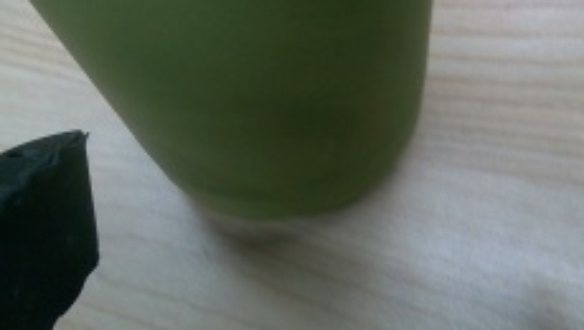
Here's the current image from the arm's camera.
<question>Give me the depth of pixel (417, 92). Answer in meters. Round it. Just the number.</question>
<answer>0.11</answer>
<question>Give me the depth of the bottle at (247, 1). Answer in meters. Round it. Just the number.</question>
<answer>0.06</answer>
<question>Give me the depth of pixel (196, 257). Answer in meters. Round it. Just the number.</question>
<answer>0.13</answer>
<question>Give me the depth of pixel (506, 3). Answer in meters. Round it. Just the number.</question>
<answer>0.15</answer>
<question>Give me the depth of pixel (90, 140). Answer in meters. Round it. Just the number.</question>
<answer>0.15</answer>
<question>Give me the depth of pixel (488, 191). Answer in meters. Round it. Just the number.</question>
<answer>0.13</answer>
